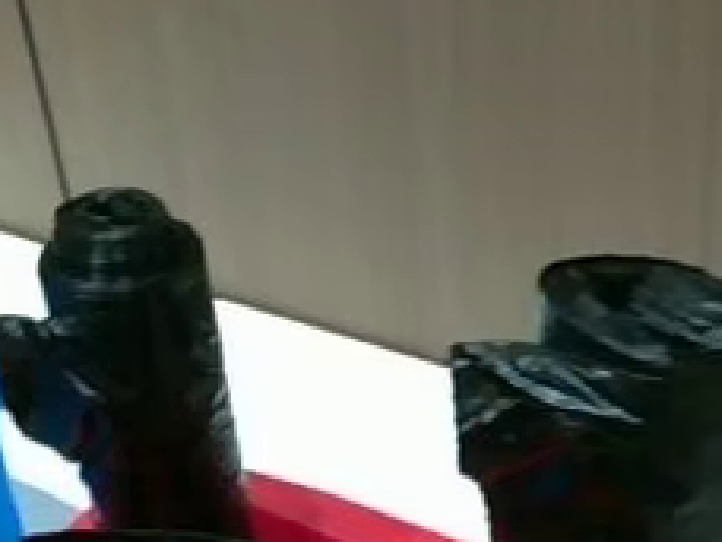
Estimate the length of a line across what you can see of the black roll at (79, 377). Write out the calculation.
Real span ≈ 5.2 cm
Opposite edges: (1, 391), (220, 354)
Apparent span = √((220 − 1)² + (391 − 354)²) = 222 px
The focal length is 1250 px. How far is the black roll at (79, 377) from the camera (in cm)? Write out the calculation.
Depth = focal length × real span / apparent span = 1250 × 5.2 / 222 = 29.3 cm
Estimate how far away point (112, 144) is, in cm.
58.1
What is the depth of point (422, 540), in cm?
30.7
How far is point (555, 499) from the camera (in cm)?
21.2
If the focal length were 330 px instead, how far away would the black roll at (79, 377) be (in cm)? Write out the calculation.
Depth = focal length × real span / apparent span = 330 × 5.2 / 222 = 7.7 cm
